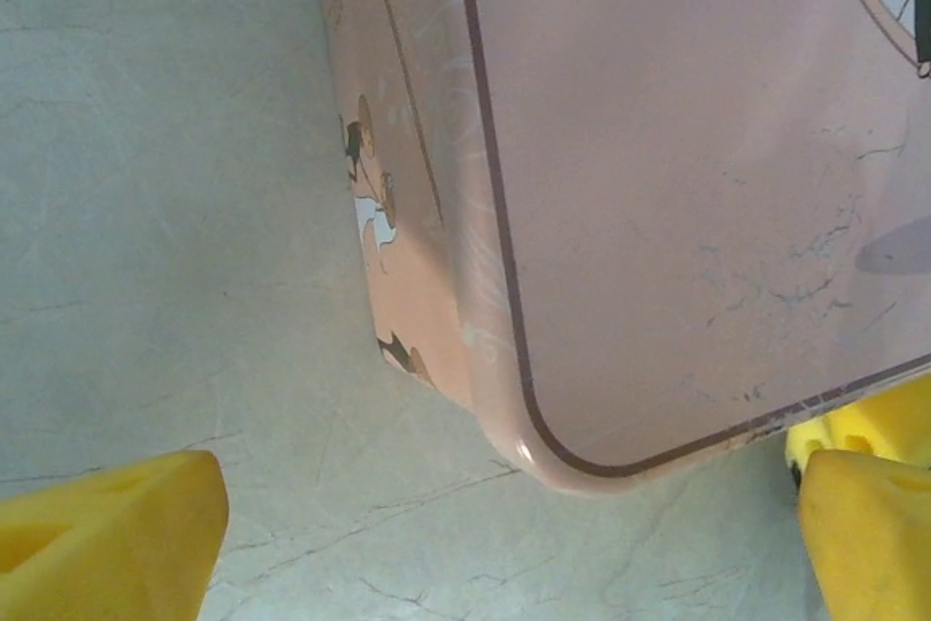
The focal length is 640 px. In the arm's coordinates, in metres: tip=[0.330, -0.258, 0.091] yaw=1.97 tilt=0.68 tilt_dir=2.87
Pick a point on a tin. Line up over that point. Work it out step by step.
Tin: pixel (678, 181)
Where the gripper would land: (512, 486)
Gap right in the image ≈ 0.016 m
Gap up in the image ≈ 0.044 m
Image right, in the arm's axes = (cos(yaw), sin(yaw)) = (cos(1.97), sin(1.97)) = (-0.389, 0.921)
Image up, in the arm's axes = (-sin(yaw), cos(yaw)) = (-0.921, -0.389)
Move = gap right · image right + gap up · image up = 0.016 · (-0.389, 0.921) + 0.044 · (-0.921, -0.389) = (-0.047, -0.002) m
Target = tip + move = (0.330, -0.258) + (-0.047, -0.002) = (0.283, -0.260) m
Distance to move = √((-0.047)² + (-0.002)²) = 0.047 m
Lined up before the move (within 0.02 m)? 0.047 ≥ 0.02, so no
